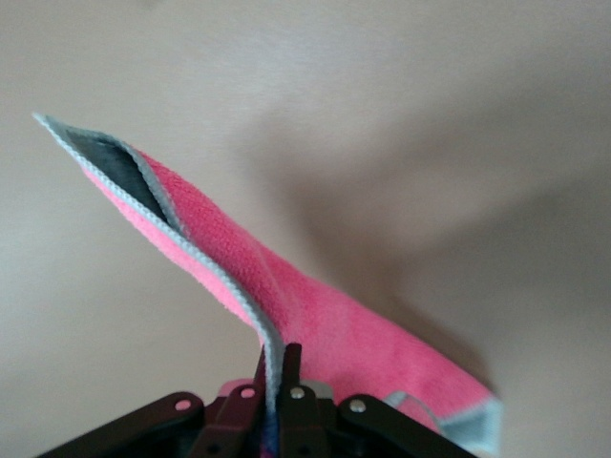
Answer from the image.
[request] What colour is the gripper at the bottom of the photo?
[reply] The gripper is mostly black.
[request] Give the 3D distance separating the spot at pixel 56,360 and the spot at pixel 218,62. No need to be exact. Reply in plain English.
[reply] My estimate is 29 cm.
[request] dist the cloth at 287,304 to the spot at pixel 146,107? No need to be exact. Reply in plain English.
[reply] Roughly 16 cm.
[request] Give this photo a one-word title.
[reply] Grasped
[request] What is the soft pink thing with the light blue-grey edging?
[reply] A folded cloth
[request] Estimate the distance from the camera to the cloth at 287,304. No need to be exact. Reply in plain English.
[reply] It's 16 cm away.
